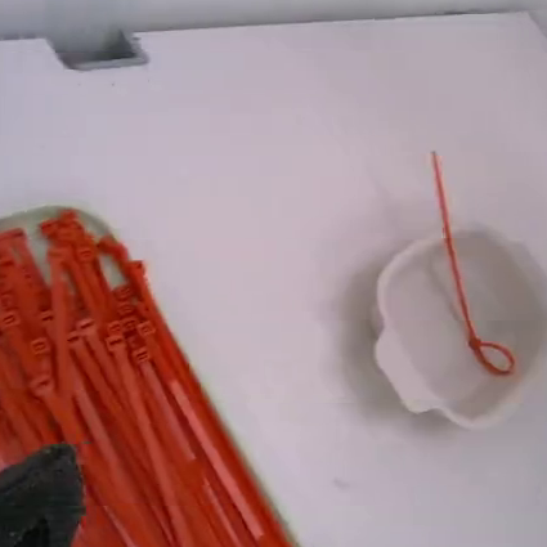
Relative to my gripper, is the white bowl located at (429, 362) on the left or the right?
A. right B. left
A
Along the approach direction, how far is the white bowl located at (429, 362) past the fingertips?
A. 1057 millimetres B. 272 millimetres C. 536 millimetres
B
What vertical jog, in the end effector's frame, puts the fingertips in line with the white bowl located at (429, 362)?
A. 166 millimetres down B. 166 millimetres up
A
